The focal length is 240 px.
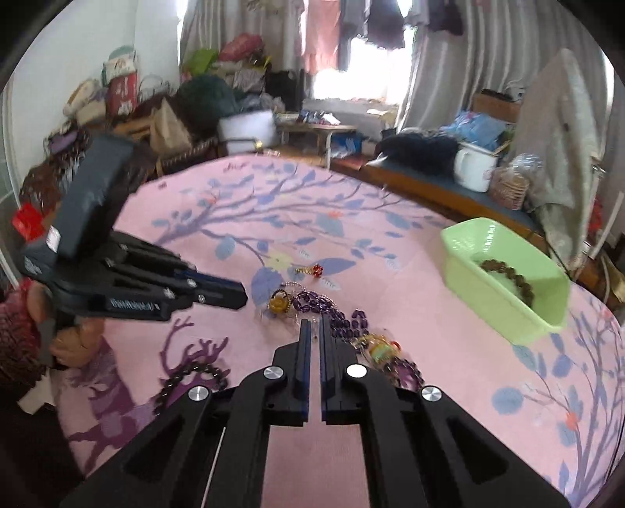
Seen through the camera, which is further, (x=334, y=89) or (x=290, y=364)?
(x=334, y=89)

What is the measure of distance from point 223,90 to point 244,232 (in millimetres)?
1628

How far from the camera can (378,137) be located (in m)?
1.747

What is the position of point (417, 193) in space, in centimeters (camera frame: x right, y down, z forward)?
(20.4, -14.5, 42.7)

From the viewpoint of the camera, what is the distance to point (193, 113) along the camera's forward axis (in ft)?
4.037

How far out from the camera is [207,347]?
7.20 inches

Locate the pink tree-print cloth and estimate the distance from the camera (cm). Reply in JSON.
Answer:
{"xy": [449, 371], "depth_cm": 16.4}

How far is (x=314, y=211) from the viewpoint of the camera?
14.48 inches

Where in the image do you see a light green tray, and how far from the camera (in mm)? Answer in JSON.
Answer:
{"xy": [469, 242], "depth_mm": 280}

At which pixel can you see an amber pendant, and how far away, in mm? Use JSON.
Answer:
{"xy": [279, 303], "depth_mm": 211}

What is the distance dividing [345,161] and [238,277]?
1.655 meters

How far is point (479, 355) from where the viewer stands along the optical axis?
172 millimetres

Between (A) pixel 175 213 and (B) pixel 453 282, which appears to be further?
(A) pixel 175 213

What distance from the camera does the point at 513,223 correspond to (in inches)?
12.44

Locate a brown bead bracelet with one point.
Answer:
[512,276]

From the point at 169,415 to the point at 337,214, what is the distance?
0.346 meters

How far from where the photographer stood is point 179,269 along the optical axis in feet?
0.580

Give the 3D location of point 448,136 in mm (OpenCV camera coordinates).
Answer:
(296, -288, 412)

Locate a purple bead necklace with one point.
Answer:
(324, 305)

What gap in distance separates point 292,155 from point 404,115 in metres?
0.835

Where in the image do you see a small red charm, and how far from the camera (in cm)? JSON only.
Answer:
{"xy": [315, 270], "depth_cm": 25.5}

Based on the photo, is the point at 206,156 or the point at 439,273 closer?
the point at 439,273

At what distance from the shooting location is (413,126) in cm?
128.7
